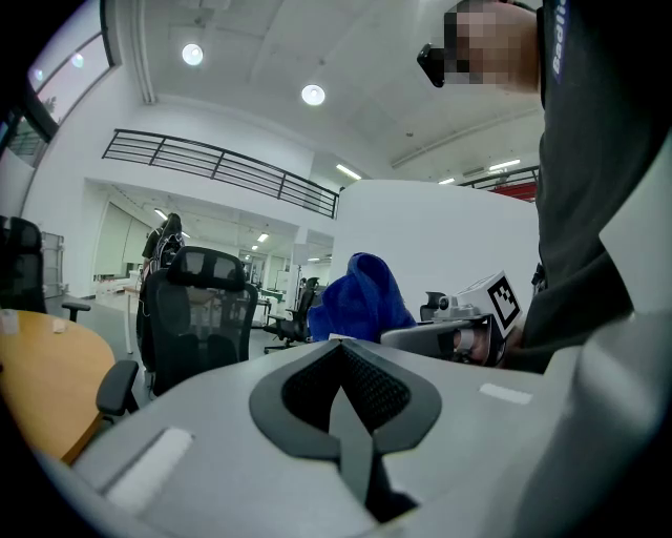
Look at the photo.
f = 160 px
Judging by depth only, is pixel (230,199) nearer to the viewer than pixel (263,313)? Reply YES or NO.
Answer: YES.
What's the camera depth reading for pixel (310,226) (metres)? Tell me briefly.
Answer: 3.68 m.
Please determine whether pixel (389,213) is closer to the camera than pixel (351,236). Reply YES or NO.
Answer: YES.
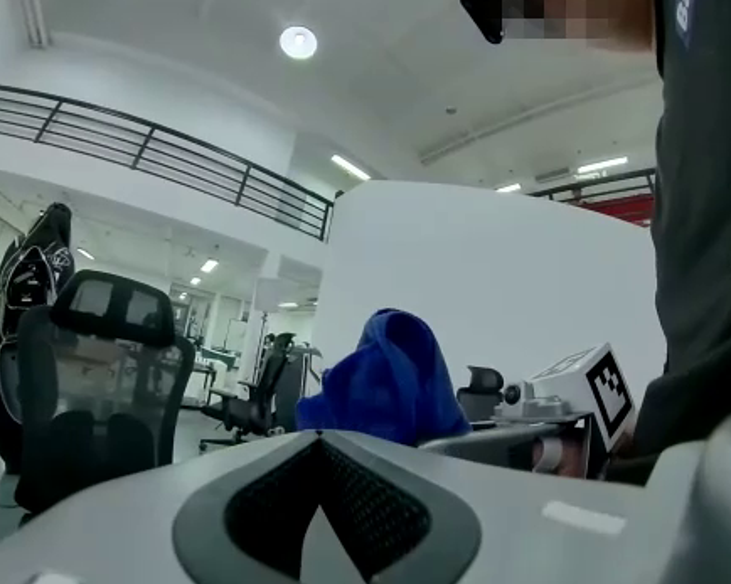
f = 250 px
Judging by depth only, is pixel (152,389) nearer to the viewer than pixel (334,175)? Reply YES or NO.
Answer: YES.
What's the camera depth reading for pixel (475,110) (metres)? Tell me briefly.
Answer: 4.42 m.
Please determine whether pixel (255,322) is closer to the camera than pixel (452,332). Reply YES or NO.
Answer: NO.
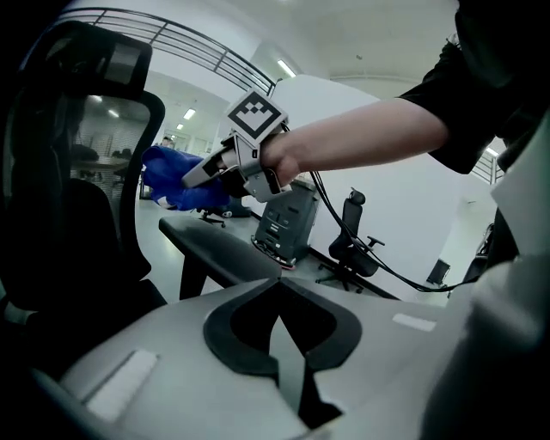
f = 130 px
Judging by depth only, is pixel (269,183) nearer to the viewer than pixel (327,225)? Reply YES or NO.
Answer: YES.
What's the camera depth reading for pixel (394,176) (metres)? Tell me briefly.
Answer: 1.33 m.
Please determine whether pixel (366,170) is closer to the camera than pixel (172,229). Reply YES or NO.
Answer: NO.
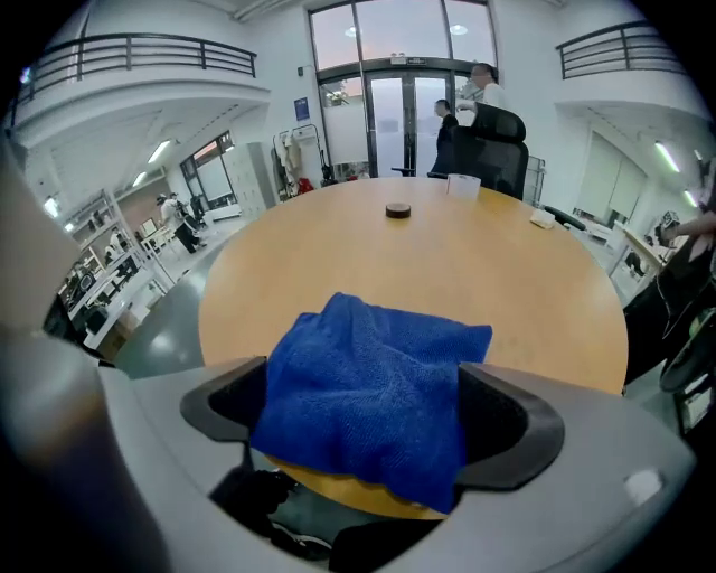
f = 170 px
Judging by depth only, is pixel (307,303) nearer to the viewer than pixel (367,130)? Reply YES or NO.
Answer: YES.
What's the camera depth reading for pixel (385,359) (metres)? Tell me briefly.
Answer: 0.12 m.
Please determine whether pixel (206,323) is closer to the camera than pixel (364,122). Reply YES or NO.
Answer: YES.
